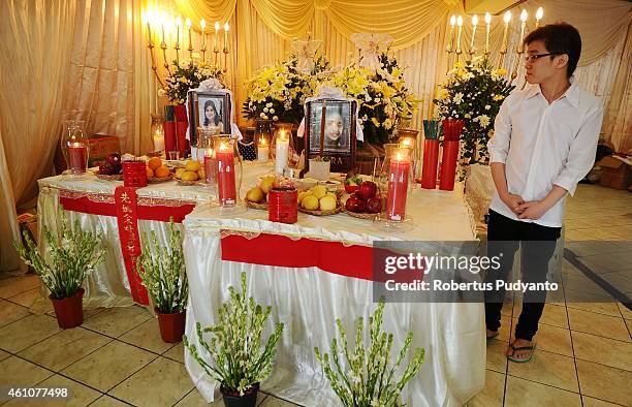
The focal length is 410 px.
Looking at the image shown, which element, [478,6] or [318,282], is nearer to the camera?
[318,282]

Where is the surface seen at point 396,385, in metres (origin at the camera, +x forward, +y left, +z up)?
(1.53, -0.30, -0.69)

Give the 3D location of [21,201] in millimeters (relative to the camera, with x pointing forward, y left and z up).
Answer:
(3336, 2419, 13)

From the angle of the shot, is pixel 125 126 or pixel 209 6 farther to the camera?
pixel 209 6

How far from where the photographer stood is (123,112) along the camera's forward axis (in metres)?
4.03

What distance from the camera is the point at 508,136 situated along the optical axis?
2.00 metres

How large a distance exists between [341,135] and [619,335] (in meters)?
2.08

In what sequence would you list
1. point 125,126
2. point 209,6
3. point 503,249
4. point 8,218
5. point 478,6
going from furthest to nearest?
1. point 478,6
2. point 209,6
3. point 125,126
4. point 8,218
5. point 503,249

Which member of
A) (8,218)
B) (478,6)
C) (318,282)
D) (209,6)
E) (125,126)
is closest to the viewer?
(318,282)

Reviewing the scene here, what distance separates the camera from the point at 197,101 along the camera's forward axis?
8.33 feet

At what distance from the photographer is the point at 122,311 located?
2.45 meters

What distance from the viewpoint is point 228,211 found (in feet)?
5.47

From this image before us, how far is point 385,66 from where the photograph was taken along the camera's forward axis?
2.99 meters

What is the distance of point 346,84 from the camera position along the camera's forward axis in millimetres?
2463

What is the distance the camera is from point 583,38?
6984 mm

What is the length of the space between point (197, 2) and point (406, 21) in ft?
11.8

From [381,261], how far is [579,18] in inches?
299

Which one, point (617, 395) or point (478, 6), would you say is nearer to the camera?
point (617, 395)

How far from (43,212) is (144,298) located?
743 millimetres

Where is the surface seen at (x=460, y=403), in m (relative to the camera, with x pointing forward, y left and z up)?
(1.62, -0.58, -0.80)

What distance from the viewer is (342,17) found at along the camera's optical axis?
277 inches

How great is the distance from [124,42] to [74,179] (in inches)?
91.1

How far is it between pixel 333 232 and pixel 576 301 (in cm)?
236
